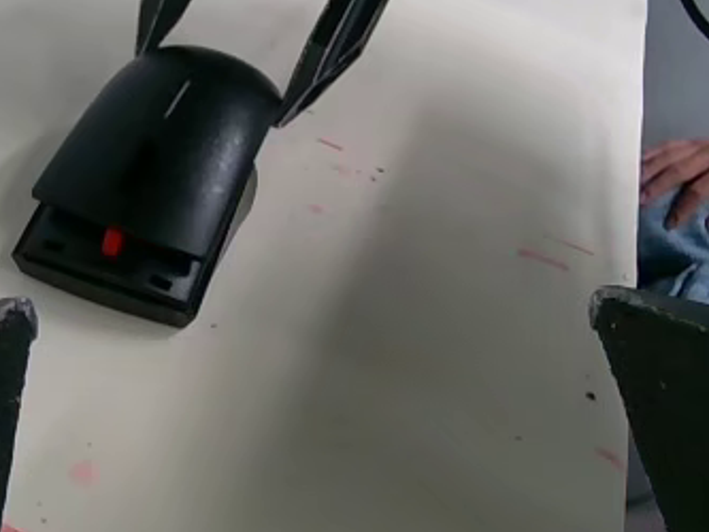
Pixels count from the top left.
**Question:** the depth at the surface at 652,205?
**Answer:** 97.7 centimetres

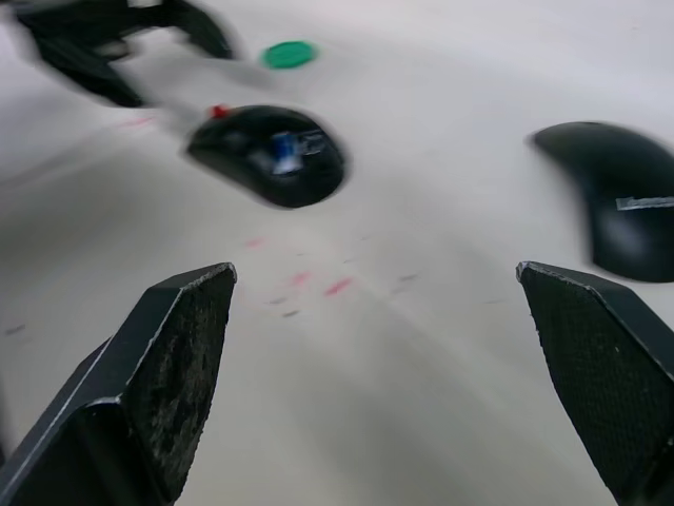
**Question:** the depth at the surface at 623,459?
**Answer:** 6.5 centimetres

